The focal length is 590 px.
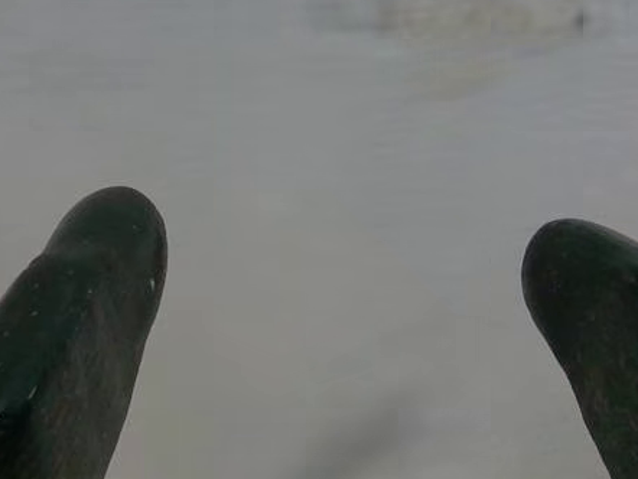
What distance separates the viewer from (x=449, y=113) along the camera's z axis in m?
0.267

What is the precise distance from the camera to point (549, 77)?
0.260 m

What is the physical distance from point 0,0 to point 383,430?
33.8cm

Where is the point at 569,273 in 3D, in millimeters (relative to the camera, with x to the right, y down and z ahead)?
(38, 5, 91)

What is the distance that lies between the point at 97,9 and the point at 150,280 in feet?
0.583

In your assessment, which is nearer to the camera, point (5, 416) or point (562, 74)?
point (5, 416)

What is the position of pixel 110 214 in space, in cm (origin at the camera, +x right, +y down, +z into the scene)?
(-3.1, -0.4, 8.7)

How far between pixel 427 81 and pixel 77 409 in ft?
0.730

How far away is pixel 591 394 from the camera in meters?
0.086

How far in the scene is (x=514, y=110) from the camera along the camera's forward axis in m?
0.268

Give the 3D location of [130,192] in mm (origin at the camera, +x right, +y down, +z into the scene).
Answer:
(-31, -8, 96)

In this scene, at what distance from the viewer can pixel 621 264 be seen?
81mm

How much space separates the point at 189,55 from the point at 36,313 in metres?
0.196

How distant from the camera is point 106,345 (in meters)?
0.074

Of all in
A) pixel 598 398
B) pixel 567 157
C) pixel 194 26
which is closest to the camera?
pixel 598 398

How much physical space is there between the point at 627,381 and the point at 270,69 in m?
0.203

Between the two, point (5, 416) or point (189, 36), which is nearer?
point (5, 416)

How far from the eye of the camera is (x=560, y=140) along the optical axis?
0.917ft

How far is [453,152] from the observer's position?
27.9 cm

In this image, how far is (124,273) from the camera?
7.9 centimetres

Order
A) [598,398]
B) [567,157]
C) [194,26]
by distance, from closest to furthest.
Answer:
[598,398], [194,26], [567,157]

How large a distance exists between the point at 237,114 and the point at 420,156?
0.292 feet
